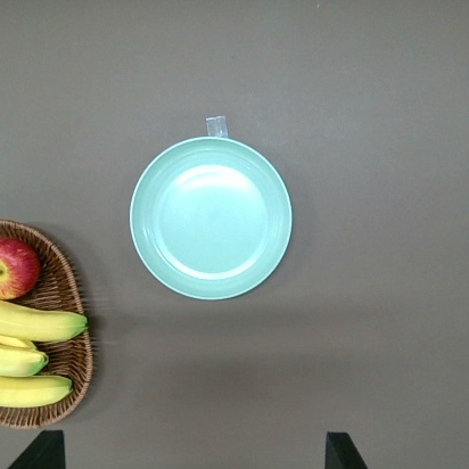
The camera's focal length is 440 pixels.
**Question:** How far must you still advance to be level with the brown wicker basket at pixel (x=71, y=287)? Report lengths in mm. Digits only.
**Answer:** 398

**Question:** How far must you still advance to be level with the red apple at pixel (x=6, y=268)? Report lengths in mm. Digits only.
**Answer:** 369

**Question:** How far must you still advance to be level with the pale mint-green plate at pixel (x=210, y=217)? Report lengths in mm. Digits only.
**Answer:** 401

**Question:** Is the red apple at pixel (x=6, y=268) left or right of the robot hand?
**Answer:** left

**Question:** To aim straight at the red apple at pixel (x=6, y=268), how far up or down in the gripper's own frame should the gripper travel? Report lengths in mm. Digits only. Count down as positive.
**Answer:** -38

**Question:** Hey, is the hand aimed at the pale mint-green plate at pixel (x=210, y=217) to within about 40 mm?
**Answer:** no

**Question:** Operator question: how far should I jog the arm left/right and up/down to center on the brown wicker basket at pixel (x=71, y=287)? Report lengths in mm. Digits only. Positive means right and down.
**Answer:** [-185, -11]

